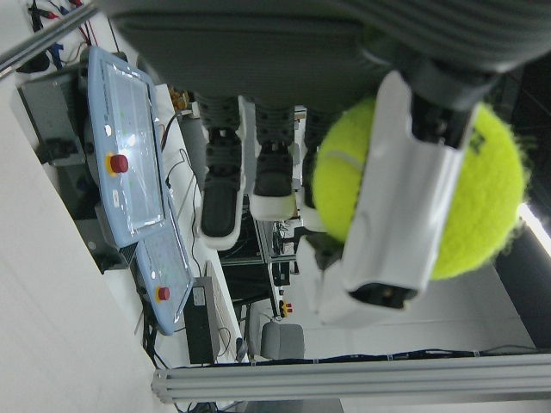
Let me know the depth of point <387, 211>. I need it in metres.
I'd estimate 0.082 m.
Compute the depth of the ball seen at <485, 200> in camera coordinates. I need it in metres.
Depth: 0.098 m.
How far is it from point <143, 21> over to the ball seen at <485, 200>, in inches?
My estimate is 3.5 in.
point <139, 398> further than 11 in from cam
yes
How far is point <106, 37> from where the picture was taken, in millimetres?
Maybe 784 mm.
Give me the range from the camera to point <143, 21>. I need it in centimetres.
Close to 8.2 cm.
